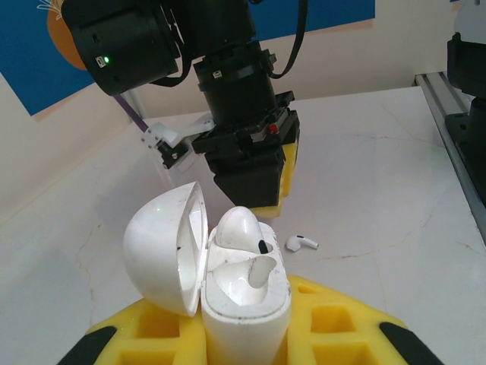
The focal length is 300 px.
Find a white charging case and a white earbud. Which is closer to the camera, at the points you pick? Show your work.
White charging case: at (178, 265), depth ≈ 5.9 cm
White earbud: at (294, 243), depth ≈ 32.6 cm
Comparison: 5.9 < 32.6
Closer to the camera: white charging case
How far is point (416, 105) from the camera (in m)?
0.512
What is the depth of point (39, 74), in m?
0.632
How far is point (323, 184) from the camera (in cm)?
39.9
